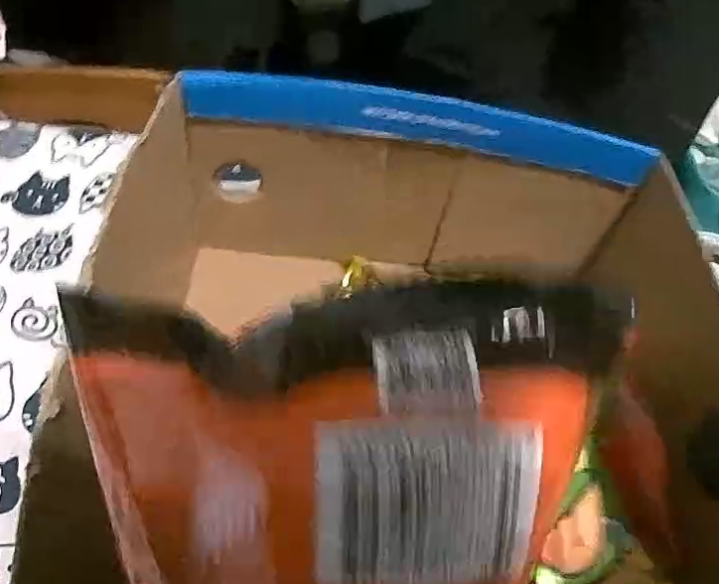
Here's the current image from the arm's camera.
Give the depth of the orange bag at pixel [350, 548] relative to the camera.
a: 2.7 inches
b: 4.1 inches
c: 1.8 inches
a
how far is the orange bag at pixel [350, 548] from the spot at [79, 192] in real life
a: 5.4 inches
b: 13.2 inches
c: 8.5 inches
b
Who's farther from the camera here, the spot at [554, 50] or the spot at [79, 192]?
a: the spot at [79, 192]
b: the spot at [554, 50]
b
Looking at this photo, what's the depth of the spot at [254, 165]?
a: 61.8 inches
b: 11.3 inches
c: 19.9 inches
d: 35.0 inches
b
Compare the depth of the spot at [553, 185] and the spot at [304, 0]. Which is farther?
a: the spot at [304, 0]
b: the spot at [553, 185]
a
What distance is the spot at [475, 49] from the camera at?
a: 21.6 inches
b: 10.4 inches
a
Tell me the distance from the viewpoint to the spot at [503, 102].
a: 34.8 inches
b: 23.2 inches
b
